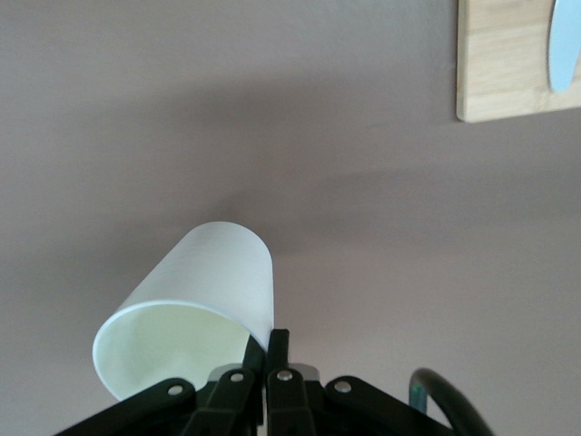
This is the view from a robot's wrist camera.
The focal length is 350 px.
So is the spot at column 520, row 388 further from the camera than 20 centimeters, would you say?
yep
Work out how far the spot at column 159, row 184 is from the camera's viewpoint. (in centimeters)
28.1 centimeters
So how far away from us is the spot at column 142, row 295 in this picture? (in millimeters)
138 millimeters
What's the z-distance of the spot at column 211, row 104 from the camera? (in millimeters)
252 millimeters
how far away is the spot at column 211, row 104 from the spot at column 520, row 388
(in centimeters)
39.8 centimeters
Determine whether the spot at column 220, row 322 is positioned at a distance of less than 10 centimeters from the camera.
nope
